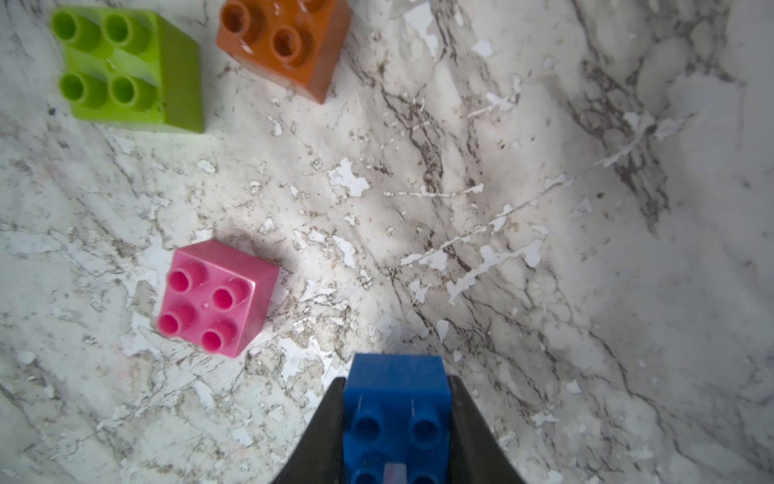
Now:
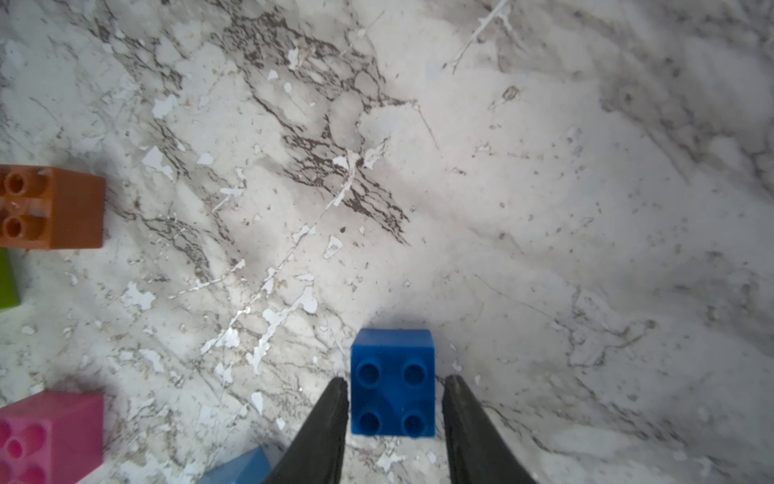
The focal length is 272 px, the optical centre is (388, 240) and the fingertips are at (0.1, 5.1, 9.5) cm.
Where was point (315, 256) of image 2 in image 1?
[559, 211]
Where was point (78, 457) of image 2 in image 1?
[254, 322]
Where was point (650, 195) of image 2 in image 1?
out of view
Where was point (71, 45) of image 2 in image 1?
out of view
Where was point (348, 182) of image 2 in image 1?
[629, 146]
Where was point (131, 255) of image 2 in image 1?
[355, 129]
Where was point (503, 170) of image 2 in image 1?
out of view
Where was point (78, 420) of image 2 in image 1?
[264, 287]
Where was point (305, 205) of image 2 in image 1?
[573, 152]
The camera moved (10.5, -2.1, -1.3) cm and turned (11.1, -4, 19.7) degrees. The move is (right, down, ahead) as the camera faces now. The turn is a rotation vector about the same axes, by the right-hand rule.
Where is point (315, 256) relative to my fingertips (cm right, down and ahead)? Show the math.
Match in image 1: (559, 211)
Lens distortion: small
With the camera's turn undone = (559, 211) rotated by (-11.1, 4, -19.7) degrees = (570, 202)
Shift in x = 570 - 315 = 255 px
Pixels from centre = 570 - 388 = 182 px
Depth = (focal length * move right - pixels from centre * move ahead) / shift = (272 * 10.5 - 182 * (-1.3)) / 255 = (2856 - (-236.6)) / 255 = 3092.6 / 255 = 12.1 cm
Right of the camera = (x - centre x) * depth / focal length = (315 - 388) * 12.1 / 272 = -3.2 cm
Down from the camera = (y - centre y) * depth / focal length = (256 - 240) * 12.1 / 272 = 0.7 cm
From the fingertips = (right, down, depth) - fingertips = (-3.2, 0.7, 12.1) - (0.1, 5.1, 9.5) = (-3.3, -4.4, 2.6) cm
Would the fingertips close on that exact spot? no
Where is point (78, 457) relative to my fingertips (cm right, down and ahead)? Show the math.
Match in image 1: (254, 322)
Lens distortion: small
With the camera's turn undone = (254, 322) rotated by (-11.1, 4, -19.7) degrees = (312, 421)
Shift in x = 312 - 78 = 234 px
Pixels from centre = 312 - 388 = -76 px
Depth = (focal length * move right - pixels from centre * move ahead) / shift = (272 * 10.5 - (-76) * (-1.3)) / 234 = (2856 - 98.8) / 234 = 2757.2 / 234 = 11.8 cm
Right of the camera ≈ -13.5 cm
Down from the camera ≈ 8.8 cm
From the fingertips = (right, down, depth) - fingertips = (-13.5, 8.8, 11.8) - (0.1, 5.1, 9.5) = (-13.6, 3.7, 2.3) cm
Would the fingertips close on that exact spot? no
